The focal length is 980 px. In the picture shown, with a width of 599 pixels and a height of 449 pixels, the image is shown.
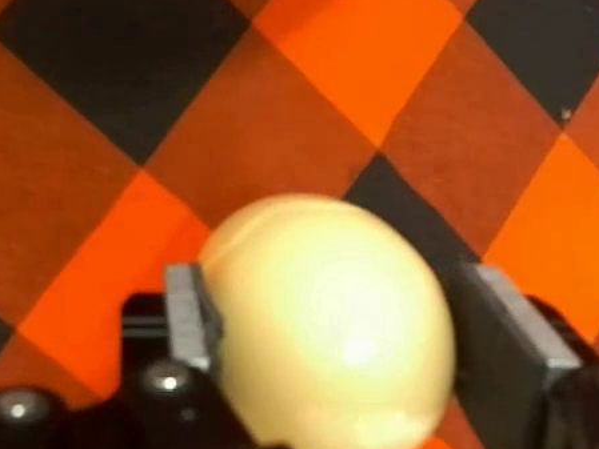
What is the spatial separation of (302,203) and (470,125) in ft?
0.257

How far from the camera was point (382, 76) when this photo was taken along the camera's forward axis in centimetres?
22.2

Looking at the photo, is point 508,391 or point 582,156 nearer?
point 508,391

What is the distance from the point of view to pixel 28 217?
177 millimetres

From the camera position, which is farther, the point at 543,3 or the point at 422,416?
the point at 543,3

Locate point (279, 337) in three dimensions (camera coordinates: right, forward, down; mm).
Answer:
(-3, 153, 18)

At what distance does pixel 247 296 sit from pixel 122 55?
0.198 ft

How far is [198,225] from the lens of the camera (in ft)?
0.644

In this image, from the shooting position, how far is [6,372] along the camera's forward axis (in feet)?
0.572

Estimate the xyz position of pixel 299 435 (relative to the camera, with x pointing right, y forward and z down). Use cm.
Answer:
(0.0, 15.3, 3.3)

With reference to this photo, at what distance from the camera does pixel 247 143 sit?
0.203 metres

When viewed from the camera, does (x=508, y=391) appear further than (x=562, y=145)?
No

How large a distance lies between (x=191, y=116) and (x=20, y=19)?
0.039 meters

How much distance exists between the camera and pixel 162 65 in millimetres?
193

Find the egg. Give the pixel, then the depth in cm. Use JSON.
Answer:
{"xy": [338, 337], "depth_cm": 15.2}

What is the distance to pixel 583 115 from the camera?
255 mm

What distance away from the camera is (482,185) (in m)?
0.237

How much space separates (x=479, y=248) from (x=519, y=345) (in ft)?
0.305
